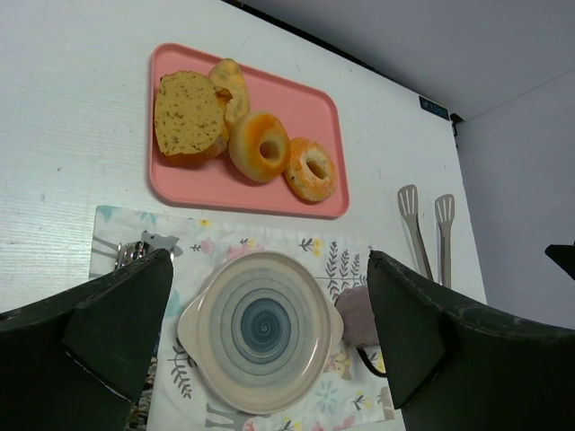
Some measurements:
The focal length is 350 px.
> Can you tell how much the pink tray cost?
No, I can't tell its price from a photo.
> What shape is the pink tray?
It's a rectangle with rounded corners.
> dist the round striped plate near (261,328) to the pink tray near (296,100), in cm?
About 35.6 cm.
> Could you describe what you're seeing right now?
I see a white table with a pink tray of bread-like items, a round dish on a floral mat, and two slotted metal utensils to the right, with dark gripper fingers in the foreground.
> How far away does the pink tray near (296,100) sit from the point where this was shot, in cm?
About 56.7 cm.
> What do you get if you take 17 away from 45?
28
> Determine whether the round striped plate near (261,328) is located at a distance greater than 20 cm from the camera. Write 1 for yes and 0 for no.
1
